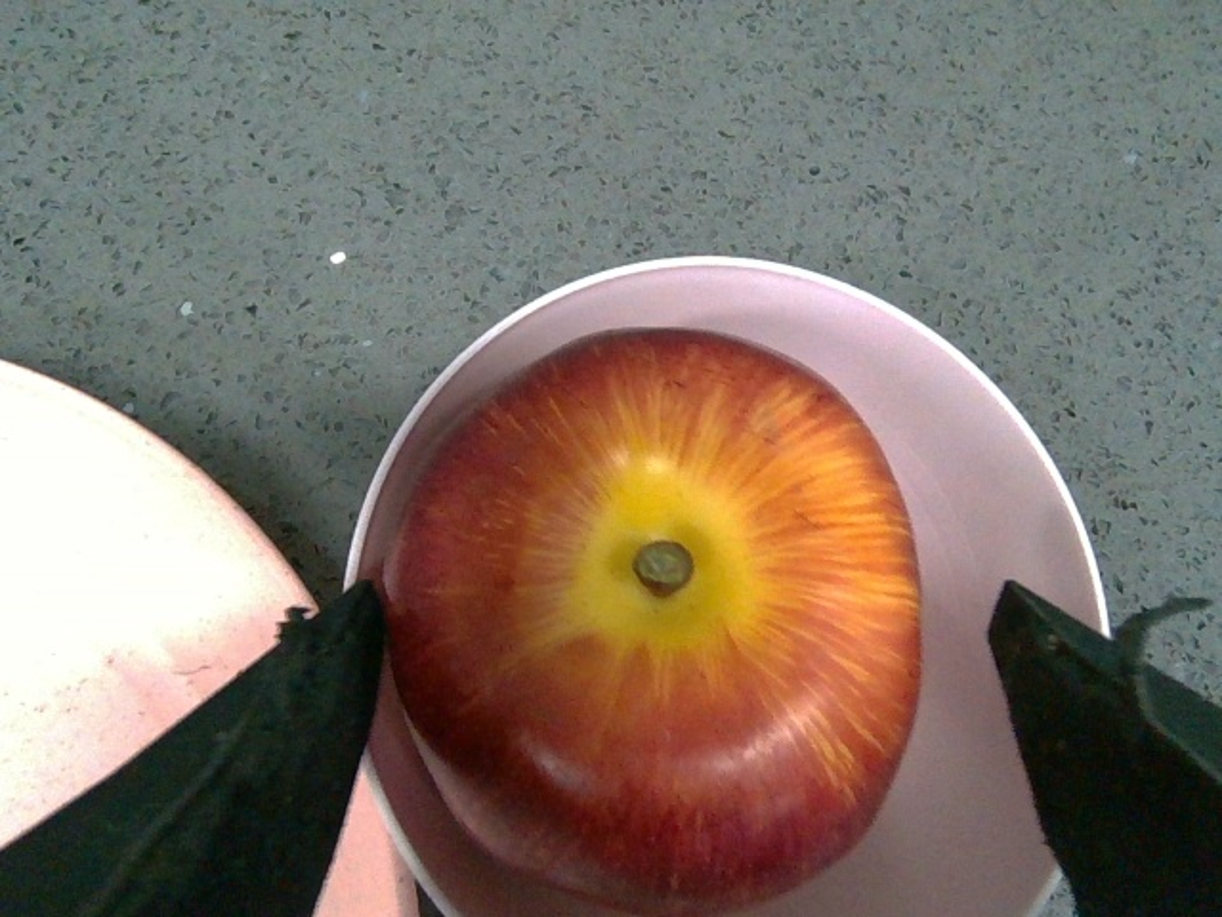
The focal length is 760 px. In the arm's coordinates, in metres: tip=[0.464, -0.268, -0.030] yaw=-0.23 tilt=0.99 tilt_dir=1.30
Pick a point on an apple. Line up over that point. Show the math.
Apple: at (652, 591)
Where the gripper would land: (687, 607)
Gap right in the picture: about -0.006 m
Gap up in the picture: about -0.001 m
Picture right, in the arm's axes = (cos(yaw), sin(yaw)) = (cos(-0.23), sin(-0.23)) = (0.974, -0.228)
Picture up, in the arm's axes = (-sin(yaw), cos(yaw)) = (0.228, 0.974)
Move = gap right * picture right + gap up * picture up = -0.006 * (0.974, -0.228) + (-0.001) * (0.228, 0.974) = (-0.006, 0.000) m
Target = tip + move = (0.464, -0.268) + (-0.006, 0.000) = (0.458, -0.268) m
Distance to move = sqrt((-0.006)^2 + 0.000^2) = 0.006 m
Lined up before the move (within 0.02 m)? 0.006 < 0.02, so yes
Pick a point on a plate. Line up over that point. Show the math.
Plate: at (146, 591)
Where the gripper would land: (687, 607)
Gap right in the picture: about -0.093 m
Gap up in the picture: about 0.012 m
Picture right, in the arm's axes = (cos(yaw), sin(yaw)) = (cos(-0.23), sin(-0.23)) = (0.974, -0.228)
Picture up, in the arm's axes = (-sin(yaw), cos(yaw)) = (0.228, 0.974)
Move = gap right * picture right + gap up * picture up = -0.093 * (0.974, -0.228) + 0.012 * (0.228, 0.974) = (-0.088, 0.033) m
Target = tip + move = (0.464, -0.268) + (-0.088, 0.033) = (0.376, -0.235) m
Distance to move = sqrt((-0.088)^2 + 0.033^2) = 0.094 m
Lined up before the move (within 0.02 m)? 0.094 >= 0.02, so no
